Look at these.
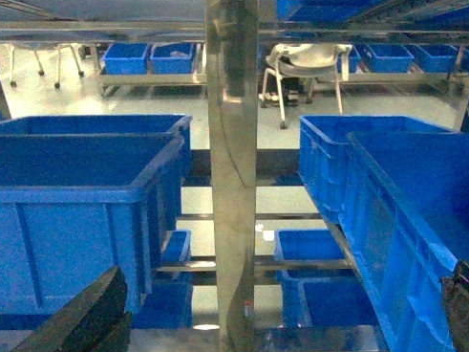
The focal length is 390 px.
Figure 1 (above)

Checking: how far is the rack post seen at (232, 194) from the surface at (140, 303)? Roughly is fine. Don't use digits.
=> twenty-five centimetres
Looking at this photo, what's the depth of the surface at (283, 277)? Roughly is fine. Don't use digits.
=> one hundred four centimetres
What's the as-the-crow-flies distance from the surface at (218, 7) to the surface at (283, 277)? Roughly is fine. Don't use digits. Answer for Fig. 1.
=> eighty-eight centimetres
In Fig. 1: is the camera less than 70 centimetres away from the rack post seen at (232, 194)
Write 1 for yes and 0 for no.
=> 1
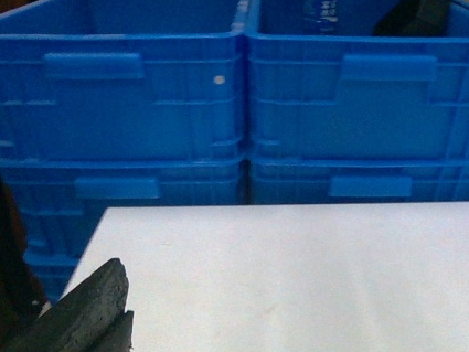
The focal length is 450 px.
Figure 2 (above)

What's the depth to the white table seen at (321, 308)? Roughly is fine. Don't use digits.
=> forty-two centimetres
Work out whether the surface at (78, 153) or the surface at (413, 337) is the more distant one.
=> the surface at (78, 153)
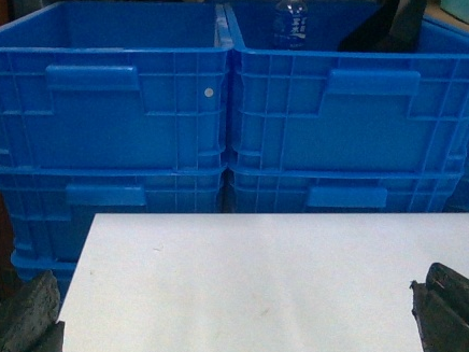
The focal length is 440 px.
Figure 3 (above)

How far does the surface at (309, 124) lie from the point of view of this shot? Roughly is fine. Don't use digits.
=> fifty-five centimetres
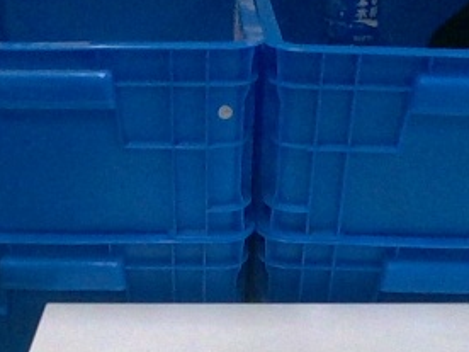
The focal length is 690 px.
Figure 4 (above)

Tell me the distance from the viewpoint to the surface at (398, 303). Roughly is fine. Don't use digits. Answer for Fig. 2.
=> forty-two centimetres
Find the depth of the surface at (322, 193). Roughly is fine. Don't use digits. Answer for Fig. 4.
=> fifty-six centimetres
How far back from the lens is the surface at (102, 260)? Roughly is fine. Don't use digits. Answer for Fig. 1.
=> forty-six centimetres
